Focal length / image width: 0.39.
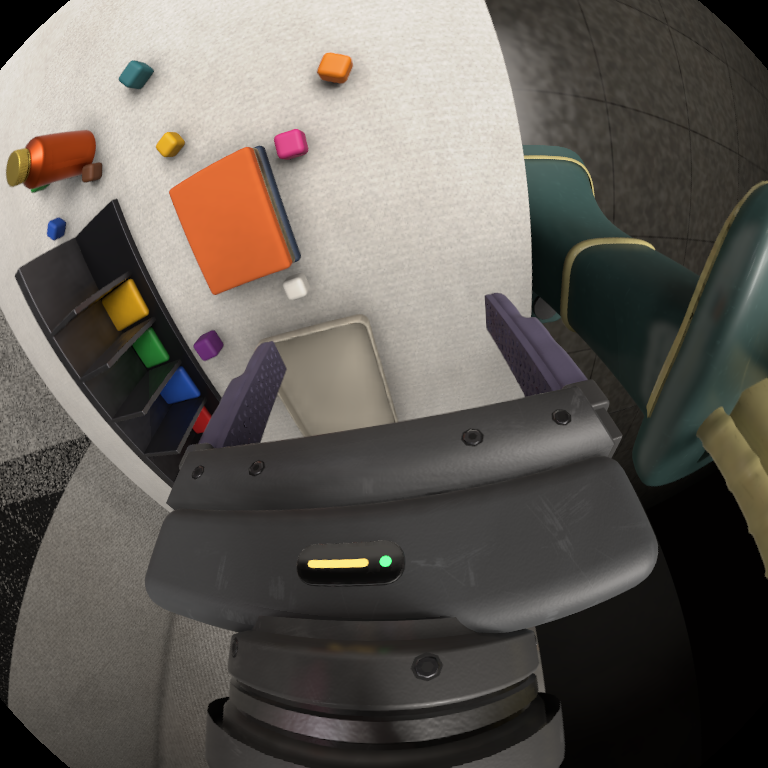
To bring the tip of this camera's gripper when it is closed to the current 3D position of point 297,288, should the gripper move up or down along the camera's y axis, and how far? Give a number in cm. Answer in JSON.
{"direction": "up", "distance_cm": 8.3}

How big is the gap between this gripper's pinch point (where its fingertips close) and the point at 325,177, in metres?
0.231

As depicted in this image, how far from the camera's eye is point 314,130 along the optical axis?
0.226 metres

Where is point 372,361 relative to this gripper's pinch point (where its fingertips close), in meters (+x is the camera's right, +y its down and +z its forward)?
(-0.013, -0.005, 0.266)

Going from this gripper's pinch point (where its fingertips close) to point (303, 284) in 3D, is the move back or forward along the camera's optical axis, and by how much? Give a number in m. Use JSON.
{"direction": "forward", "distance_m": 0.170}

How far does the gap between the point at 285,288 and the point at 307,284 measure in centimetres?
2.7

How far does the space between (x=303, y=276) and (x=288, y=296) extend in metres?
0.029

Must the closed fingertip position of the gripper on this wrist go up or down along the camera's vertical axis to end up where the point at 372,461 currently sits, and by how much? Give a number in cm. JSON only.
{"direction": "down", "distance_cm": 4.3}

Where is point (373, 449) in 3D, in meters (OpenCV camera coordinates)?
(-0.002, 0.014, 0.063)

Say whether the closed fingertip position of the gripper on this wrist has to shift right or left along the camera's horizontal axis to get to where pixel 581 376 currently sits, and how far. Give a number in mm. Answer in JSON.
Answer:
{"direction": "right", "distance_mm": 65}

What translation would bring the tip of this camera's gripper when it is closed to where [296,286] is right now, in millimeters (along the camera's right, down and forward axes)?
(-97, -84, 168)

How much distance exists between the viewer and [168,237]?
28.2 centimetres

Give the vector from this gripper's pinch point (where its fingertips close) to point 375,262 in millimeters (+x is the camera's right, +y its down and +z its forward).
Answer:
(-7, -115, 178)

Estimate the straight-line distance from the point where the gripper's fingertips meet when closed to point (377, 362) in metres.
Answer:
0.241

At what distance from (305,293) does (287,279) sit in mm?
28

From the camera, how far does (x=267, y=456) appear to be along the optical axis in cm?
6.8

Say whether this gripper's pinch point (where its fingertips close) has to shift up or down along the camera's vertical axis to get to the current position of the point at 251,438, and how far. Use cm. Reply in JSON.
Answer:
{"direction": "down", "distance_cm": 4.9}

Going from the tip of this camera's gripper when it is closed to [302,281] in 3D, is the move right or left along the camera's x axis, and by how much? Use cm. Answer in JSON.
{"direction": "left", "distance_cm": 9.0}

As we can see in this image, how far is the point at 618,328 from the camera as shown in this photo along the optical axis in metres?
0.371

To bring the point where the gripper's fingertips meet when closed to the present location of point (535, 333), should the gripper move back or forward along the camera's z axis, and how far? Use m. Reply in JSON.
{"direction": "back", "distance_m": 0.048}
